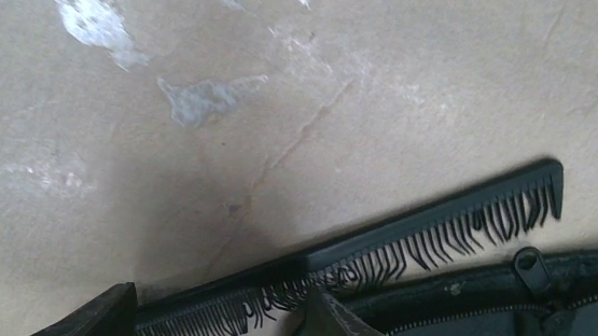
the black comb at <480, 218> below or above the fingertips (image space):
above
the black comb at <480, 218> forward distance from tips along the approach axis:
0.022 m
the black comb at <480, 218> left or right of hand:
right
